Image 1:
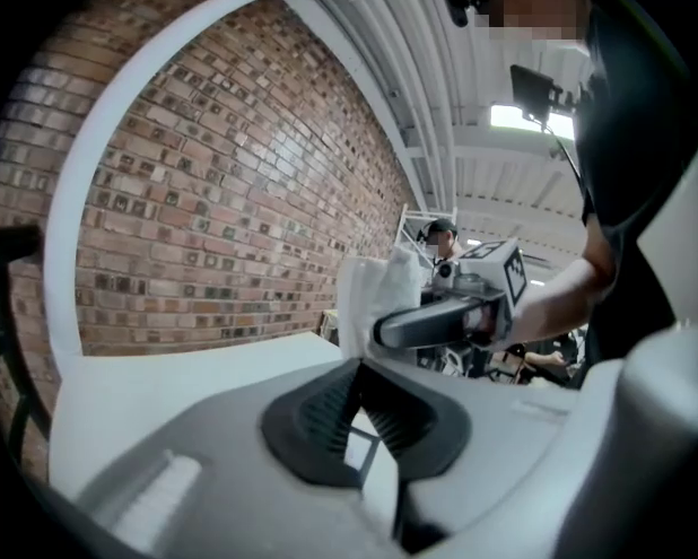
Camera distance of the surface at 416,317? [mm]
about 102 millimetres
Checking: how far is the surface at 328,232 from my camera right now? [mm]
about 1062 millimetres
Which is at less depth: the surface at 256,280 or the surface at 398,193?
the surface at 256,280
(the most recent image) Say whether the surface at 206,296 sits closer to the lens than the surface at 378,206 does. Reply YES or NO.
YES
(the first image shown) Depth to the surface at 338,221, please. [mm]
about 1110 millimetres
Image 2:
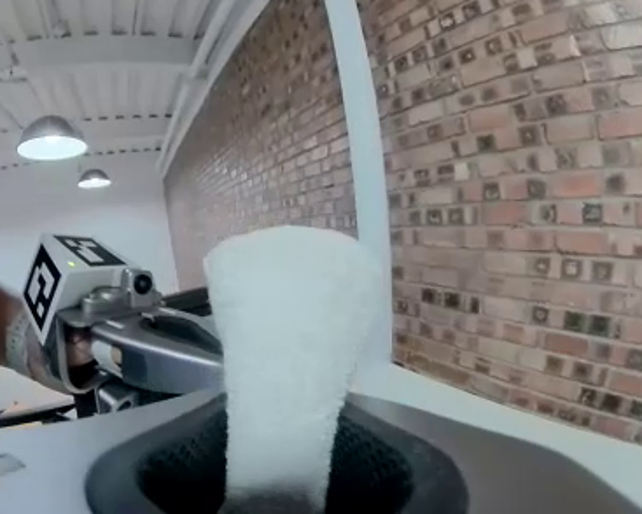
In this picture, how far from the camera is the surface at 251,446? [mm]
about 74 millimetres
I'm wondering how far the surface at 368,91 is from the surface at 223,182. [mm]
about 1641 millimetres
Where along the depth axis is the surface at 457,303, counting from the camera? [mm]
about 749 millimetres
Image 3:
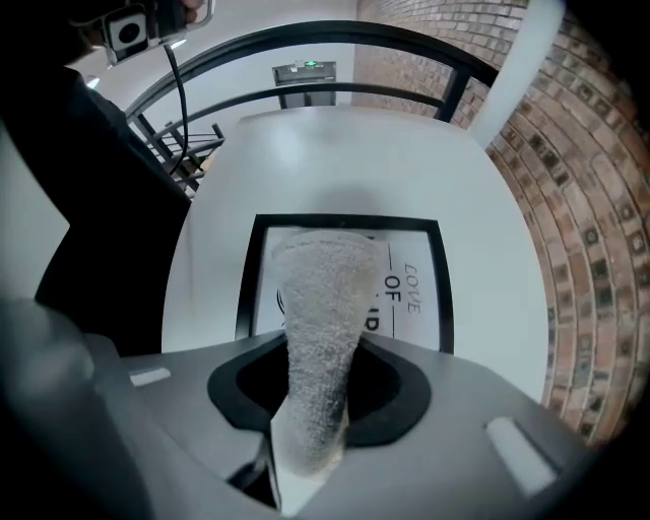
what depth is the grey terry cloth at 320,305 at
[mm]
about 84 millimetres
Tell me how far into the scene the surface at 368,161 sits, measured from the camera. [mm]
about 198 millimetres
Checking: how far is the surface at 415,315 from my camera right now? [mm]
about 129 millimetres
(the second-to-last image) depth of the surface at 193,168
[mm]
about 2631 millimetres
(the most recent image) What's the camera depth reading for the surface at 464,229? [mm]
about 159 millimetres
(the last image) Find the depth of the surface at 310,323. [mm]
about 82 millimetres
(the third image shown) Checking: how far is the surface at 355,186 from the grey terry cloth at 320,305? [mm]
about 157 millimetres
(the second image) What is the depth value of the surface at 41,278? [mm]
about 123 millimetres
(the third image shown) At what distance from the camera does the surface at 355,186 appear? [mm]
about 181 millimetres
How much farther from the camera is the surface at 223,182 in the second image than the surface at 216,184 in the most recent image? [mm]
1844 millimetres
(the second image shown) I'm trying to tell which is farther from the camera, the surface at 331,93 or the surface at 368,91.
the surface at 331,93
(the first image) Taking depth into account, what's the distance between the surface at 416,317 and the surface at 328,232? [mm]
about 1030 millimetres
